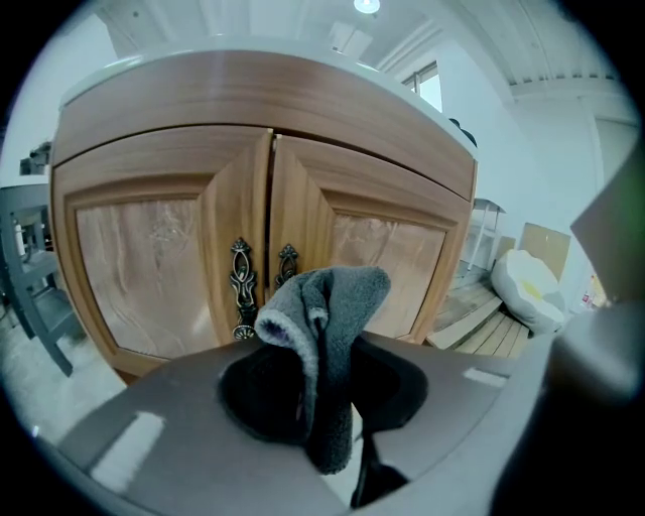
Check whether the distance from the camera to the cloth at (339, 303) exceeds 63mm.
Yes.
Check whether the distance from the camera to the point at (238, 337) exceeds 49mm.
Yes.
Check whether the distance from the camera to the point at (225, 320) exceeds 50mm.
Yes.
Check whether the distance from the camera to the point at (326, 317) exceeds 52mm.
Yes.
